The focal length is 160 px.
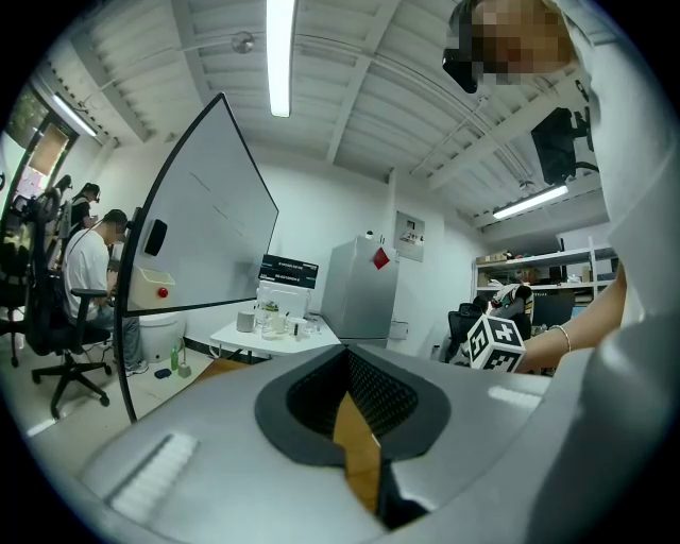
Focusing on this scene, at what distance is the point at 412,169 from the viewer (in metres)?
2.076

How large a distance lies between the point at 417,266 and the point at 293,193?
182.7cm

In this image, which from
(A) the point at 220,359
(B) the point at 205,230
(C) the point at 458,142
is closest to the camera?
(A) the point at 220,359

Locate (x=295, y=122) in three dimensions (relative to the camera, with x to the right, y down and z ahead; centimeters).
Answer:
(-58.8, -184.6, 159.1)

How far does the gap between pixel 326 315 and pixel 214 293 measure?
986 millimetres

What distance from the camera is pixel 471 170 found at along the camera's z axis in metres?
1.722

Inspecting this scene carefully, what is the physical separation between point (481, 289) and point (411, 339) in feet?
5.618

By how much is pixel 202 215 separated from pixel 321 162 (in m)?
1.982

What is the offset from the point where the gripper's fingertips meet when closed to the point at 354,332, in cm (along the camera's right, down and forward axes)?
(9.3, 47.6, 113.3)

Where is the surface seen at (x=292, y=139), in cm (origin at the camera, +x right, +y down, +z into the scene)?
(-69.6, -180.3, 186.1)

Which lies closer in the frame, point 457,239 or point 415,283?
point 415,283

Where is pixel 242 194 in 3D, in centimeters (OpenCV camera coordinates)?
(-60.3, -43.9, 83.7)

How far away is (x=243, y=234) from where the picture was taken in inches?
38.34

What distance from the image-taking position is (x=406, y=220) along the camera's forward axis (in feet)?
6.522

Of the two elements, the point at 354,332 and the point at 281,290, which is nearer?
the point at 281,290

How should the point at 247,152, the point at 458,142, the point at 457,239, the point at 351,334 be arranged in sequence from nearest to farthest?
the point at 247,152 → the point at 351,334 → the point at 458,142 → the point at 457,239

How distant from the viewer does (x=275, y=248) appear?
69.07 inches

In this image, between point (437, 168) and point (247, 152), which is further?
point (437, 168)

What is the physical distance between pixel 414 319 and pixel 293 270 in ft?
5.392

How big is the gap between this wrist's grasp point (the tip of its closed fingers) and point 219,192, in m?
0.892

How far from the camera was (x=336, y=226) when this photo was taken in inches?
76.90

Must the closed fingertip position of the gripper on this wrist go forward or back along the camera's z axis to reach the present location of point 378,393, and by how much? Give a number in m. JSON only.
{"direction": "back", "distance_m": 0.040}

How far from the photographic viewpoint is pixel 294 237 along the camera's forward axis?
181.8 cm

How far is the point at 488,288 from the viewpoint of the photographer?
2.150 metres

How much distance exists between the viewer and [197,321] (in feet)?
4.627

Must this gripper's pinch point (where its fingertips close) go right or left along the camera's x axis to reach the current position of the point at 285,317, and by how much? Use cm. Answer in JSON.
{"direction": "left", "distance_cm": 31.1}

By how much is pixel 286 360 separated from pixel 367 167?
269.1cm
